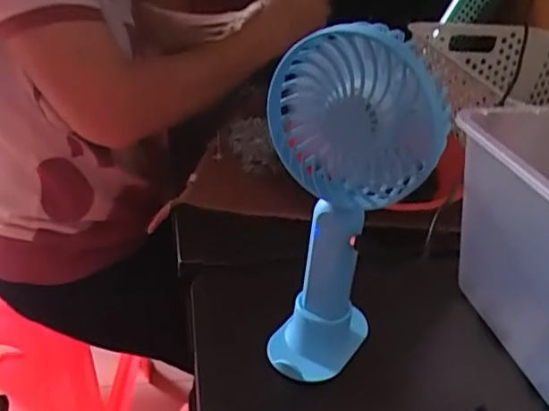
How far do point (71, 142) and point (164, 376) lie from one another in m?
0.79

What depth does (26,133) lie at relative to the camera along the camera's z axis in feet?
2.23

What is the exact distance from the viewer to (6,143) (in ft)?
2.23

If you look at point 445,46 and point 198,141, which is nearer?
point 198,141

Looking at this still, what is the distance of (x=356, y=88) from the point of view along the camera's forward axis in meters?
0.32

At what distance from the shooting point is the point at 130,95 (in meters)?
0.64

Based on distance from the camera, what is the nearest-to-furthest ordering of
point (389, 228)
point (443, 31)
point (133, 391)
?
point (389, 228)
point (443, 31)
point (133, 391)

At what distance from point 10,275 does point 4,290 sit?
3.6 centimetres

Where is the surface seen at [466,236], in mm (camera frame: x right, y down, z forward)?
(150, 24, 460)

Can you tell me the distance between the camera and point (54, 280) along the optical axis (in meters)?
0.75

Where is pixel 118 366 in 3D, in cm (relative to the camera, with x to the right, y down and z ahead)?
(-34.9, 36.1, 131.6)

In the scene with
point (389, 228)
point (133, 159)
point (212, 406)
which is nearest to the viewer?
point (212, 406)

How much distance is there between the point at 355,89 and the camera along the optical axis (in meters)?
0.32

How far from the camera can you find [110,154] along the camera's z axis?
0.71 meters

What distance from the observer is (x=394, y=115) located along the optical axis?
1.051 ft

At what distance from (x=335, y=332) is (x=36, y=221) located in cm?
48.9

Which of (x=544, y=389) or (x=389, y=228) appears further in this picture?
(x=389, y=228)

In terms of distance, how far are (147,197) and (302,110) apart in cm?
50.2

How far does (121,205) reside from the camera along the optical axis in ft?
2.70

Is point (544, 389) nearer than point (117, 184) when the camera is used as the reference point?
Yes

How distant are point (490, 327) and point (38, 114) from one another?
0.51 m

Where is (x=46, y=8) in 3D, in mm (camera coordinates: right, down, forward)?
(-210, -181, 541)

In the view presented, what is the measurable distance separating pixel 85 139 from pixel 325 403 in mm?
440
